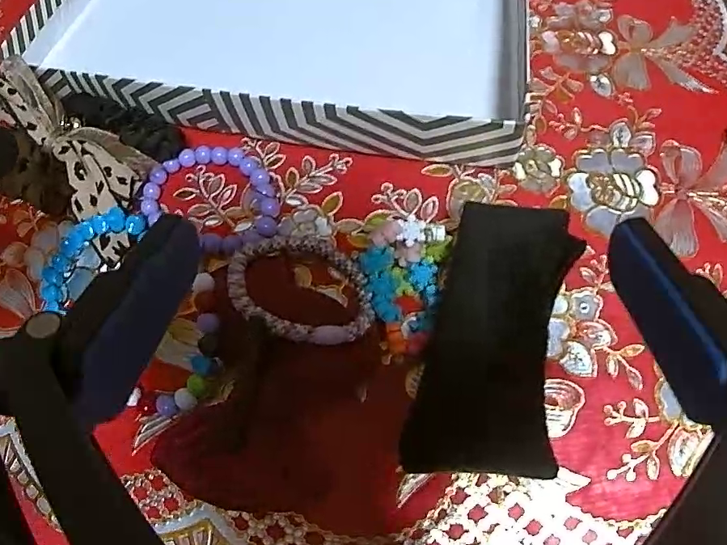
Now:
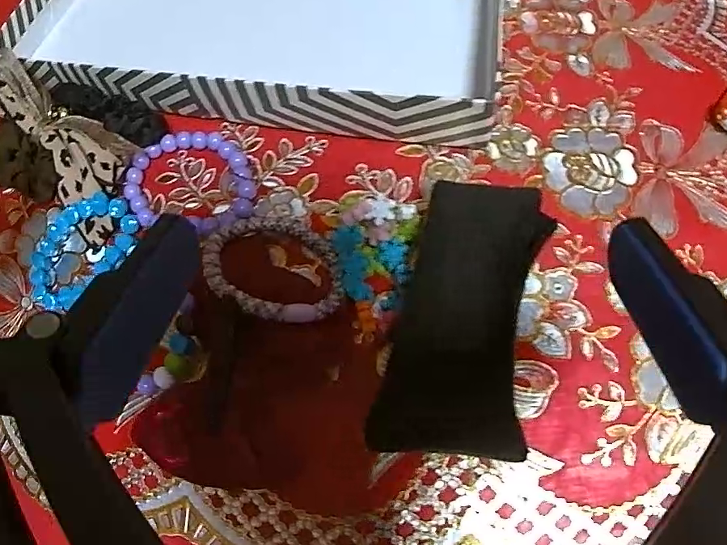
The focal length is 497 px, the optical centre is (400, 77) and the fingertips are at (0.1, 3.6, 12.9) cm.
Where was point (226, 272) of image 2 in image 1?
[251, 293]
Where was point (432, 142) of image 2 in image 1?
[458, 162]
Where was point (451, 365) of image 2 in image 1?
[481, 385]
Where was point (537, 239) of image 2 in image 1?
[565, 260]
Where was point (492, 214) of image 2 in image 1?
[520, 234]
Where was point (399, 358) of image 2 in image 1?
[430, 379]
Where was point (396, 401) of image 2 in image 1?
[426, 420]
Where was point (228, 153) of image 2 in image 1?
[250, 170]
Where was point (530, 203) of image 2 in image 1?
[556, 224]
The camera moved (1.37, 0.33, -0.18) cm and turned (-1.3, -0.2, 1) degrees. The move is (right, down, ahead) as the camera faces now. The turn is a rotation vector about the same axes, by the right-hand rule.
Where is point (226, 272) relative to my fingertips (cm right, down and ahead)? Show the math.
Same point in image 1: (251, 293)
Lens distortion: too large to triangulate
Estimated depth ≈ 17.7 cm
Right of the camera ≈ -6.9 cm
Down from the camera ≈ 7.7 cm
From the fingertips = (right, down, depth) - fingertips = (-6.9, 7.7, 17.7) - (0.1, 3.6, 12.9) = (-7.0, 4.1, 4.8) cm
Between the fingers? no
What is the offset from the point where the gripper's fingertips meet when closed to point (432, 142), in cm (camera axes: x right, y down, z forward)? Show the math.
Same point in image 1: (458, 162)
Lens distortion: small
Corrected for the turn = (458, 162) rotated by (1.3, 0.2, -1) degrees = (461, 149)
Disparity in x = 461 - 432 = 29 px
Pixels from centre = 461 - 400 = 61 px
Depth = (focal length × move right - pixels from centre × move ahead) / disparity = (497 × 1.37 - 61 × (-0.18)) / 29 = (680.89 - (-10.98)) / 29 = 691.87 / 29 = 23.9 cm
Right of the camera = (x - centre x) × depth / focal length = (432 - 400) × 23.9 / 497 = 1.5 cm
Down from the camera = (y - centre y) × depth / focal length = (142 - 77) × 23.9 / 497 = 3.1 cm
From the fingertips = (right, down, depth) - fingertips = (1.5, 3.1, 23.9) - (0.1, 3.6, 12.9) = (1.4, -0.5, 11.0) cm
Between the fingers? no
